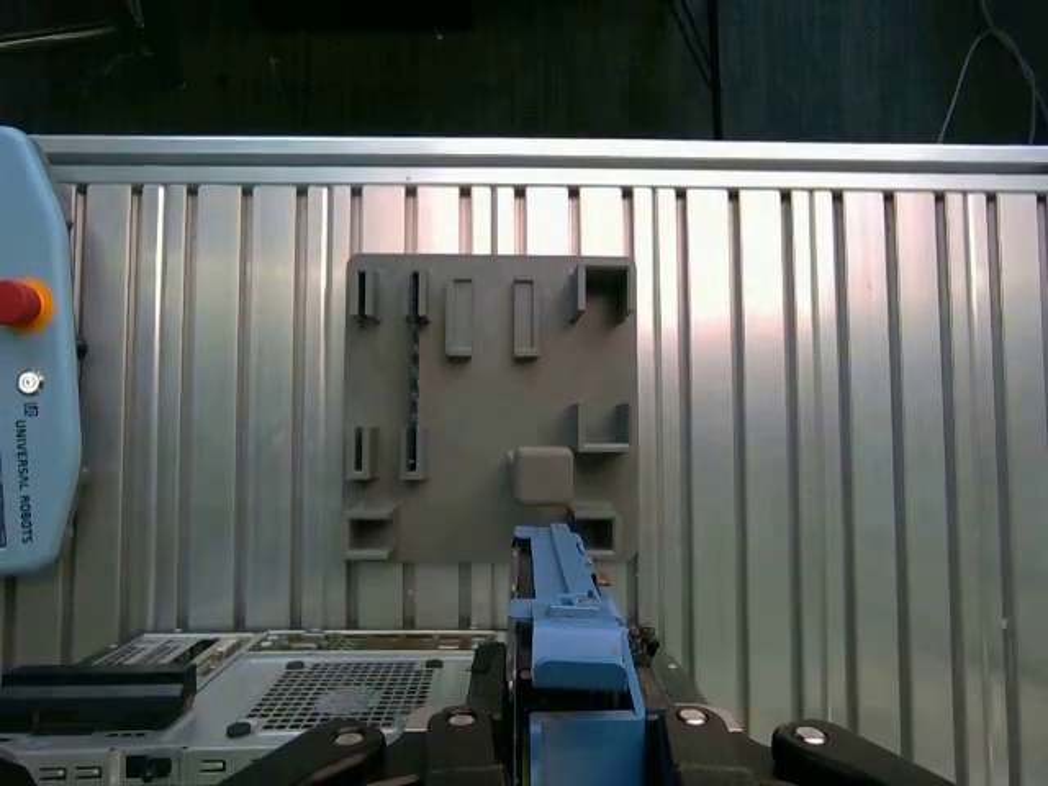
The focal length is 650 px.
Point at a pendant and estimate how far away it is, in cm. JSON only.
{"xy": [33, 426], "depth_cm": 41.3}
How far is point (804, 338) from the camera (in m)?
0.473
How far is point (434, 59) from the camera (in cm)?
130.3
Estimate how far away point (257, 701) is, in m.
0.329
